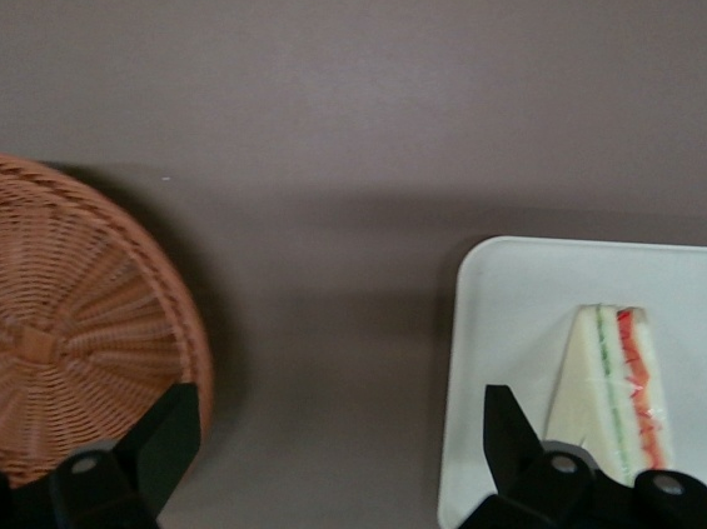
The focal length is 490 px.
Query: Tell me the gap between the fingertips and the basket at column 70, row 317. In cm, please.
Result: Roughly 30.0 cm.
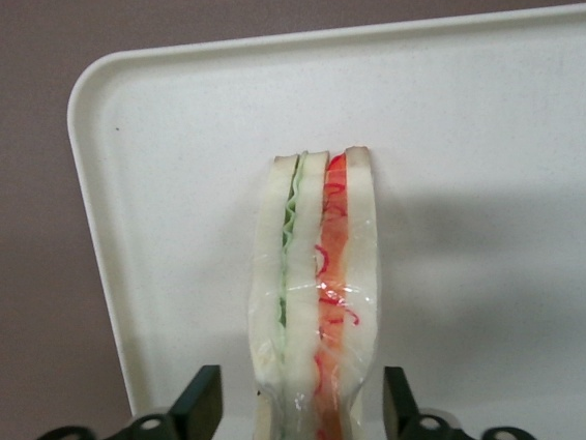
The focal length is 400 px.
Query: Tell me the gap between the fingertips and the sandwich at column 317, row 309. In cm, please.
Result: Roughly 3.8 cm.
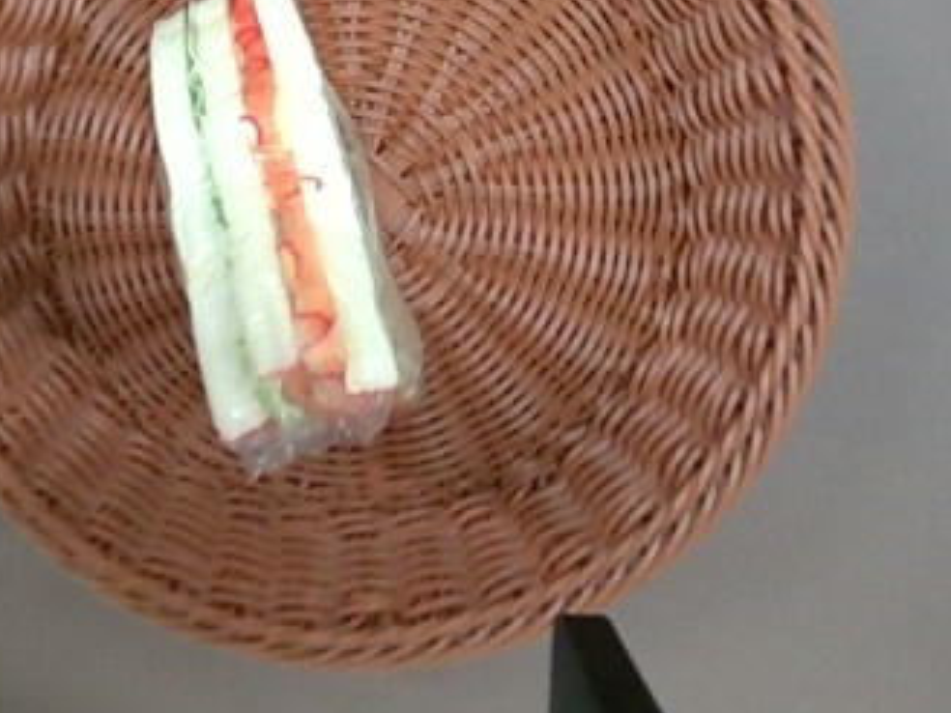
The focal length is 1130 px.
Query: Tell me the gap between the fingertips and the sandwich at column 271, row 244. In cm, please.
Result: Roughly 13.5 cm.
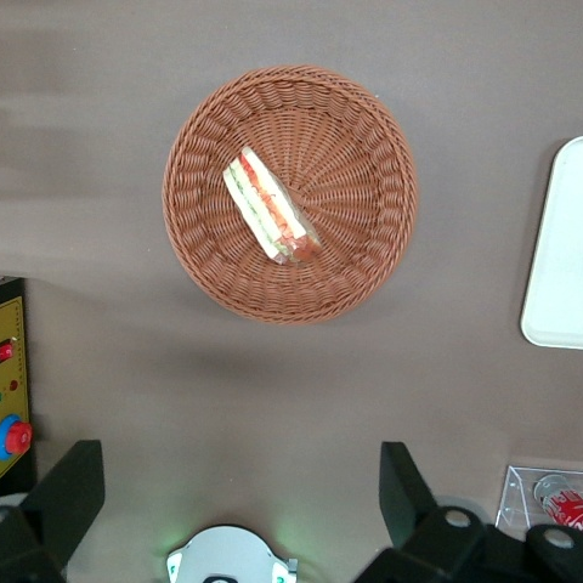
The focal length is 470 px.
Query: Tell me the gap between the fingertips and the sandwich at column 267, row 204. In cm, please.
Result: Roughly 36.6 cm.
